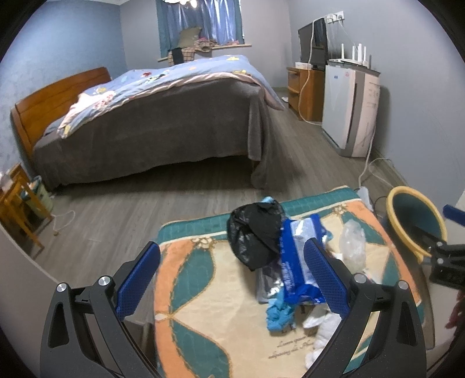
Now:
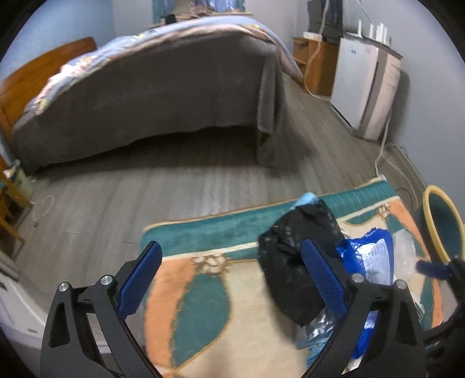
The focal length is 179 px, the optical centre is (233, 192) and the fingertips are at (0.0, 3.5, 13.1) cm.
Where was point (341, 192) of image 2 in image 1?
[301, 198]
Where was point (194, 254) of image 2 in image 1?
[193, 237]
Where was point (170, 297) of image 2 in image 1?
[174, 264]
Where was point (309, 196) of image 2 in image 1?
[267, 198]
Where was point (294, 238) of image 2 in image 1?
[246, 216]
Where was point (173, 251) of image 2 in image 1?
[179, 236]
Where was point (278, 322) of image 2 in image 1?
[245, 281]
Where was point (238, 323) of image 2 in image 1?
[218, 281]
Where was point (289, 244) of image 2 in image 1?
[242, 219]
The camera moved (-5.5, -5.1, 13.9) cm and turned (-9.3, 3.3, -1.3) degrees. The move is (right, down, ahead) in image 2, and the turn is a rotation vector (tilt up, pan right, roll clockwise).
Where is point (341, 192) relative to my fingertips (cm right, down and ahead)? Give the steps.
Same point in image 1: (301, 198)
Lens distortion: too large to triangulate
Depth ≈ 28.5 cm
Right of the camera ≈ 19.7 cm
Down from the camera ≈ 0.2 cm
Offset = (right, down, depth) - fingertips = (19.7, 0.2, 28.5) - (0.0, 3.5, 13.1) = (19.7, -3.3, 15.4) cm
If I closed now, would that point be between the fingertips? no
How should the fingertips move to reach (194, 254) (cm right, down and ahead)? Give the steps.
Same point in image 1: (193, 237)
Lens distortion: small
With the camera's turn undone = (193, 237) rotated by (9.3, -3.3, 1.3) degrees = (183, 206)
Disparity in y = 206 - 254 = -48 px
Pixels from centre = 206 - 192 = 14 px
Depth = (focal length × move down - pixels from centre × move ahead) / disparity = (179 × (-5.1) - 14 × 13.9) / (-48) = (-912.9 - 194.6) / (-48) = -1107.5 / (-48) = 23.1 cm
Right of the camera ≈ -5.2 cm
Down from the camera ≈ 8.6 cm
Offset = (right, down, depth) - fingertips = (-5.2, 8.6, 23.1) - (0.0, 3.5, 13.1) = (-5.2, 5.1, 10.0) cm
If I closed now, would that point be between the fingertips? no
